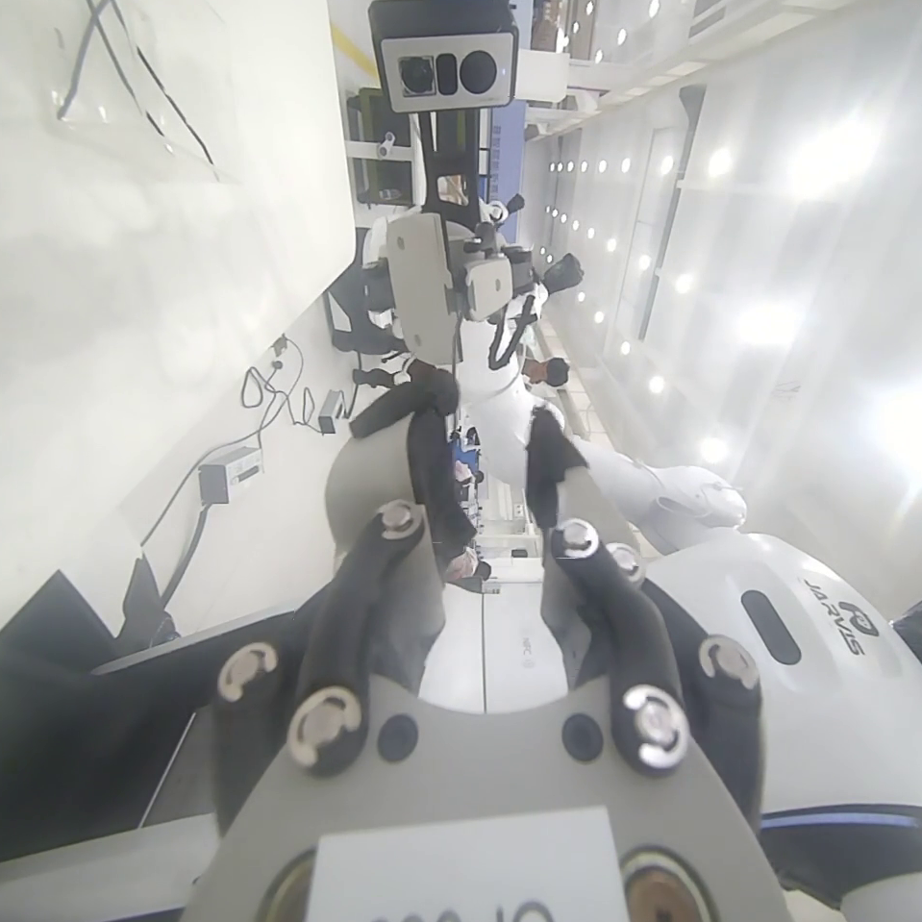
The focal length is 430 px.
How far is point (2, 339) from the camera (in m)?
0.186
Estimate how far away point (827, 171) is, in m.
3.864
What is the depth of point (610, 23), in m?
5.468
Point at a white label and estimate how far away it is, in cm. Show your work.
Position in the image: (539, 878)
Opposite edges: (314, 875), (619, 875)
Apparent span = 619 − 314 = 305 px
Physical span ≈ 3.3 cm
Depth = focal length × physical span ÷ apparent span = 430 × 3.3 ÷ 305 = 4.7 cm
